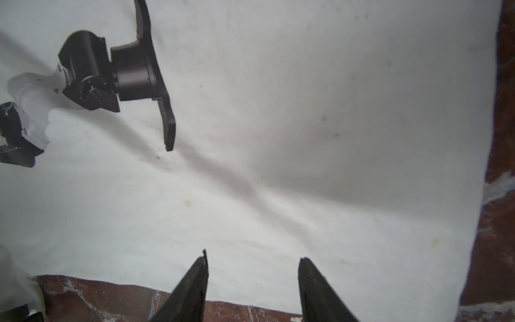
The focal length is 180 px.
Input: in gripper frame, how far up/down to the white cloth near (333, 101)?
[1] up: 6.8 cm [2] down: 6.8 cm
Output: [1]
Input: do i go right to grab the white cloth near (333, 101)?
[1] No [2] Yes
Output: [2]
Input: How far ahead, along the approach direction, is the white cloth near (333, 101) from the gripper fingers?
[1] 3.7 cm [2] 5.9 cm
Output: [2]
